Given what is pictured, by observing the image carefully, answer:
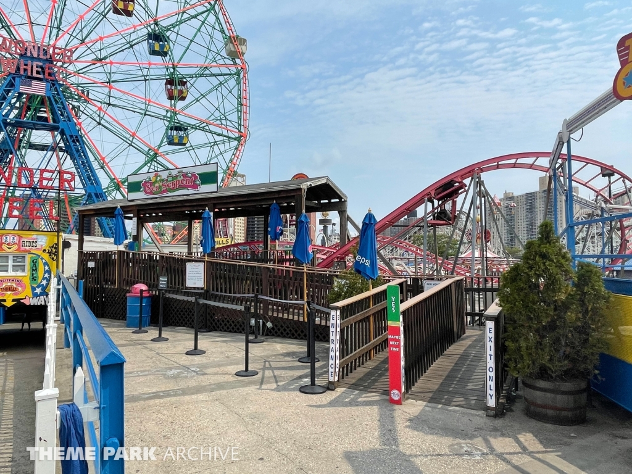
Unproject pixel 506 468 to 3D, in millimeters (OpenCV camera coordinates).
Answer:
(1629, 1978, 3629)

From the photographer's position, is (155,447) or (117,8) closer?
(155,447)

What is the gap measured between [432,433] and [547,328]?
1.74 m

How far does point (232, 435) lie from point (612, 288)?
15.0 ft

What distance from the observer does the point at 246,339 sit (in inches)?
264

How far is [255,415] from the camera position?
16.0 feet

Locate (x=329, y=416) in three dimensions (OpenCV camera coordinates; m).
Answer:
(0.15, 2.05, 4.86)

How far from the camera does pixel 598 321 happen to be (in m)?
4.56

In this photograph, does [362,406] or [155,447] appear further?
[362,406]

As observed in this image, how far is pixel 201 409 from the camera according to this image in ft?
16.7

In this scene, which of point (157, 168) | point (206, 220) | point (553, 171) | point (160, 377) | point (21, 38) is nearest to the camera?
point (160, 377)

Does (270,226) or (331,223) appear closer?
(270,226)

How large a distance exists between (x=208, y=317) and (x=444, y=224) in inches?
474

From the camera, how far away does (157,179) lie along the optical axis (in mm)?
16672

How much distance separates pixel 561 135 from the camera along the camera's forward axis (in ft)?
27.3

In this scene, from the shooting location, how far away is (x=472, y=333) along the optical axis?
9781mm

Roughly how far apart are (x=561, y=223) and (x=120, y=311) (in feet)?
59.2

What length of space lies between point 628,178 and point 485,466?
56.5ft

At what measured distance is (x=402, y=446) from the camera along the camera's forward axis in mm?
4047

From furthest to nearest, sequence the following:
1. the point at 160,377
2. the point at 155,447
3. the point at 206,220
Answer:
the point at 206,220 → the point at 160,377 → the point at 155,447

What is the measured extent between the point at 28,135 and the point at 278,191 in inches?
1114

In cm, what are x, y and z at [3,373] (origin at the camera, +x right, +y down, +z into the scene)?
(-563, 246, 764)

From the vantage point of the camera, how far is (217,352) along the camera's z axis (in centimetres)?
825
